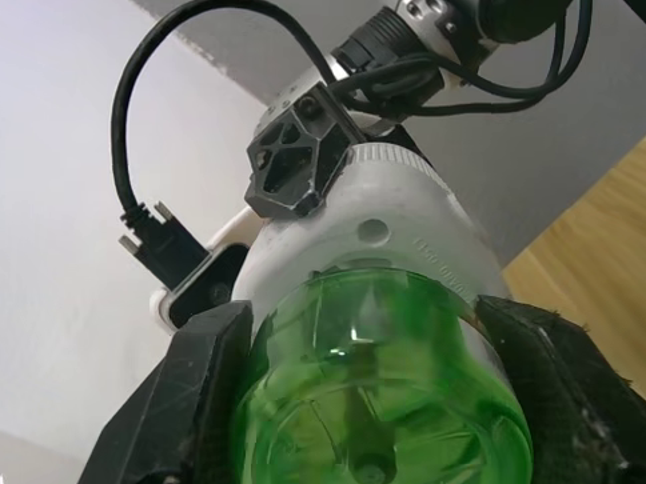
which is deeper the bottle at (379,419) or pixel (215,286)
Pixel (215,286) is farther.
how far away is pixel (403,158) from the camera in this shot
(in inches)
It's roughly 4.8 in from the lens.
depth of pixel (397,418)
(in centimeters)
Close to 7.0 cm.
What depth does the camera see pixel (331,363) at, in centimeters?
6.8 cm.
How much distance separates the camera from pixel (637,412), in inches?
I'd estimate 2.5 in.
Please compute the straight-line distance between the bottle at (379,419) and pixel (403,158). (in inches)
That's roughly 2.6 in.
